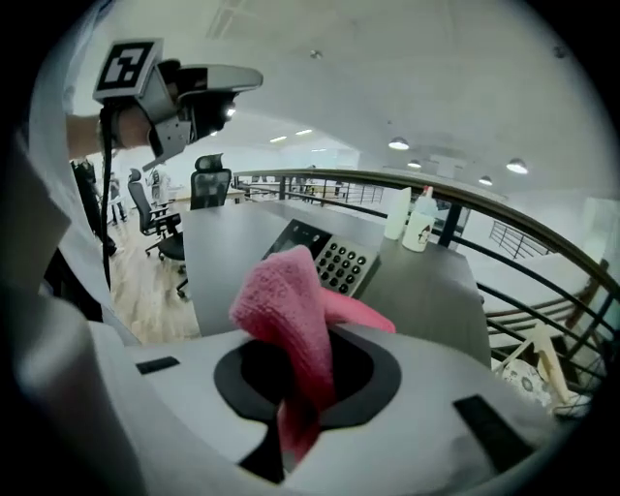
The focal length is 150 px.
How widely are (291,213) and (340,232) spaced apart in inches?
12.43

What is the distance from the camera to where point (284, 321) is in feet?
0.23

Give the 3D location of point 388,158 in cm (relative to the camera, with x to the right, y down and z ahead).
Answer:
(349.8, -385.7, 556.5)

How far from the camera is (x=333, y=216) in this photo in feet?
2.53

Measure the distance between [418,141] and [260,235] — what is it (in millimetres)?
6208

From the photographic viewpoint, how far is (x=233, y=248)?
363mm

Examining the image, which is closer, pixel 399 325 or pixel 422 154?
pixel 399 325

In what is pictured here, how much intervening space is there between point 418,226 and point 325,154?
263.40 inches

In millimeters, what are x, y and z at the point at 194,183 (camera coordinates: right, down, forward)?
(-1109, -578, 1118)

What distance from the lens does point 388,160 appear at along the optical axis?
18.375 ft

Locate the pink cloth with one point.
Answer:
(291, 310)

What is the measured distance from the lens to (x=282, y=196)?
1458mm

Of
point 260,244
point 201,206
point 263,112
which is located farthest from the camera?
point 263,112

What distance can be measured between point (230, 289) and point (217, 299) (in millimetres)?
30

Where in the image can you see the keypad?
[336, 258]

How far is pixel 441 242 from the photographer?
0.58 m

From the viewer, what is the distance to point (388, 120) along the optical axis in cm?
325.1

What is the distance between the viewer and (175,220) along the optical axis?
1.21m

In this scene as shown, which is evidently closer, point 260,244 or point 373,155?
point 260,244
